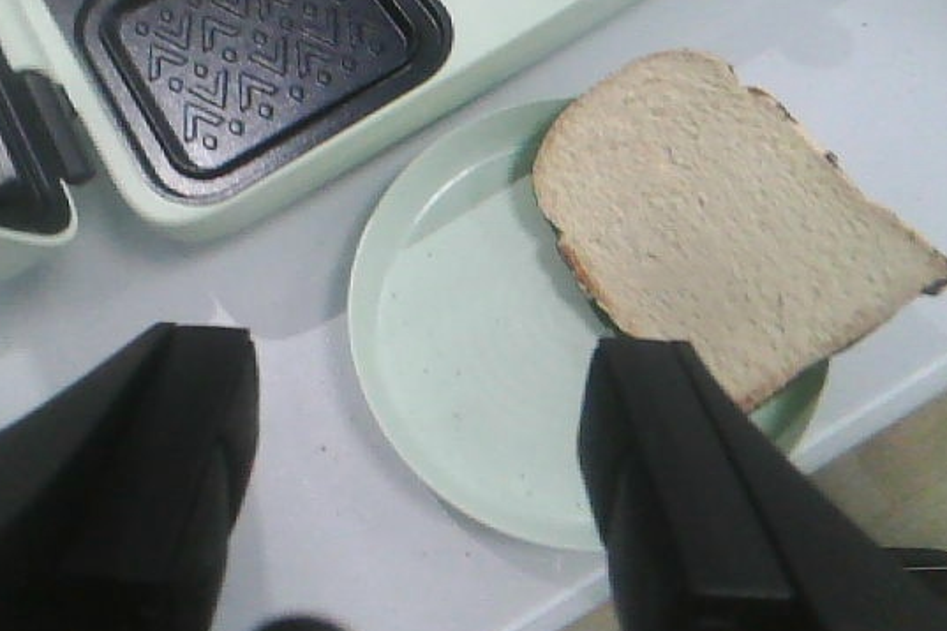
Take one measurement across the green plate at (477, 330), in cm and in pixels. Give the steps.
Physical size ≈ 16.0 cm
Edges: (442, 138), (516, 537)
Size in pixels = √((516 − 442)² + (537 − 138)²) = 406 px
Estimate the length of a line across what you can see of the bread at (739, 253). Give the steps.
Physical size ≈ 13.5 cm
Edges: (575, 101), (842, 348)
Size in pixels = √((842 − 575)² + (348 − 101)²) = 364 px
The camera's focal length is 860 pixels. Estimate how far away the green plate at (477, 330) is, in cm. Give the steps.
Depth = focal length × physical size ÷ size in pixels = 860 × 16.0 ÷ 406 = 33.9 cm
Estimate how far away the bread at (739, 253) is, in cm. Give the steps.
Depth = focal length × physical size ÷ size in pixels = 860 × 13.5 ÷ 364 = 31.9 cm
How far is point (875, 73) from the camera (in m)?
0.39
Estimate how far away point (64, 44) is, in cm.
36.3
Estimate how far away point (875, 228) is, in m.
0.31
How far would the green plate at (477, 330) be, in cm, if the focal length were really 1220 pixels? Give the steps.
Depth = focal length × physical size ÷ size in pixels = 1220 × 16.0 ÷ 406 = 48.1 cm
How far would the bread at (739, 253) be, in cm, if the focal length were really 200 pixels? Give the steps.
Depth = focal length × physical size ÷ size in pixels = 200 × 13.5 ÷ 364 = 7.4 cm
